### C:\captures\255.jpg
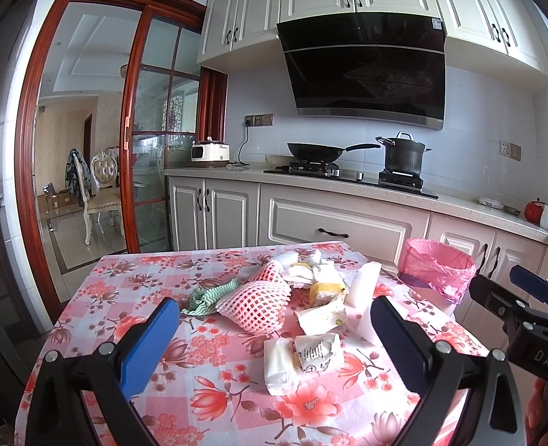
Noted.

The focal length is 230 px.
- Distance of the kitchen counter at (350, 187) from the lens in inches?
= 31.9
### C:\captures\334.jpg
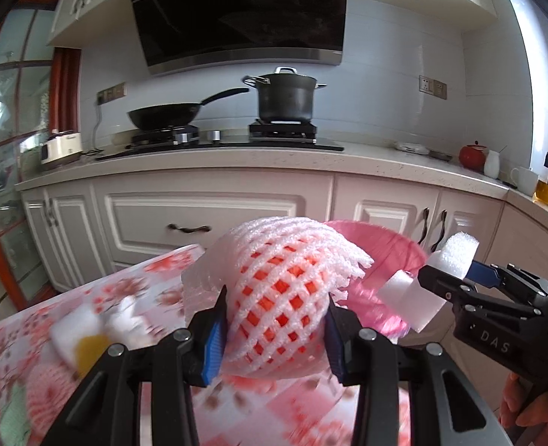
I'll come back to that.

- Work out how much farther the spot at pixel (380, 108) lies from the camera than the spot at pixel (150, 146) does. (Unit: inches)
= 8.9
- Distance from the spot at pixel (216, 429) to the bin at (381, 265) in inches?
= 16.8
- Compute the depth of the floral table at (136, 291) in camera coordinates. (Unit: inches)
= 13.4
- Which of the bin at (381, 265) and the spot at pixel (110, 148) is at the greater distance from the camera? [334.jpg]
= spot at pixel (110, 148)
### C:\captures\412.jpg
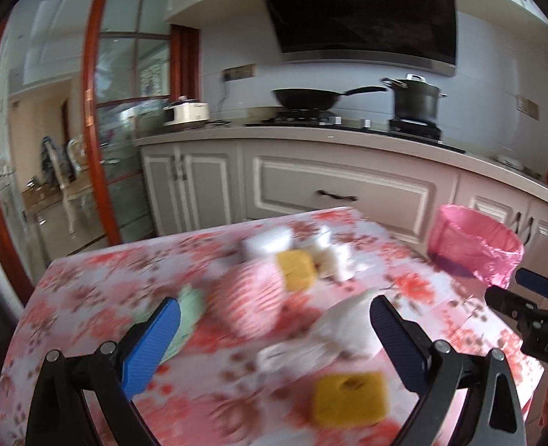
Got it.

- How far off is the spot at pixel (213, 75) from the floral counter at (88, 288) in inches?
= 61.7
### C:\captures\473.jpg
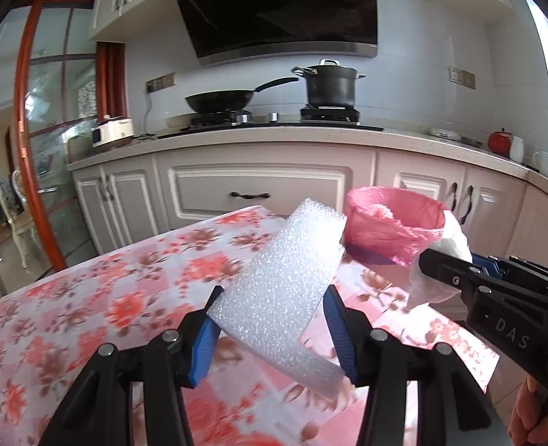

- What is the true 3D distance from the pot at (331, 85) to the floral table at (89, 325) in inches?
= 35.6
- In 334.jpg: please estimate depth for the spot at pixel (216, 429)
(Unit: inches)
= 6.1
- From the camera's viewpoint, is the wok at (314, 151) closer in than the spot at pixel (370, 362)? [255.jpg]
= Nope.
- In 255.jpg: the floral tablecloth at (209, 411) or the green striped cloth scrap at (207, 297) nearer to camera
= floral tablecloth
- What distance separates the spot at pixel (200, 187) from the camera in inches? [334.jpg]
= 21.5
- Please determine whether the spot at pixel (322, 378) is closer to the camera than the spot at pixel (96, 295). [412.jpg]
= Yep.
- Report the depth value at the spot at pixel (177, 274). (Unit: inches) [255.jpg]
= 20.3
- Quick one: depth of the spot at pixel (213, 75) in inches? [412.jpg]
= 53.3
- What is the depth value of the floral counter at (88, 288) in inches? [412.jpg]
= 11.9
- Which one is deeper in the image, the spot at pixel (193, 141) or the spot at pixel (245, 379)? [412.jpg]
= spot at pixel (193, 141)
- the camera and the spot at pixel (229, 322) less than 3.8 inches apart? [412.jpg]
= Nope.
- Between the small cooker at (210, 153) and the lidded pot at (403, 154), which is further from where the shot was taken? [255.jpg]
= small cooker
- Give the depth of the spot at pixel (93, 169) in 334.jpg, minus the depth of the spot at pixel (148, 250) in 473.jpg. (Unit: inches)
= 4.1
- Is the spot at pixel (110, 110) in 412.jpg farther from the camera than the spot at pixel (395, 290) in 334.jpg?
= Yep.
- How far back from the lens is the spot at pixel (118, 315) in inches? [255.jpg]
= 13.3
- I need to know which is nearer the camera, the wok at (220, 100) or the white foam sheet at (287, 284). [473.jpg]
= white foam sheet
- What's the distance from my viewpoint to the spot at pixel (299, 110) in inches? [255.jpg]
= 52.5
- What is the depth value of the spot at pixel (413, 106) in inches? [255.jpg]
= 37.3
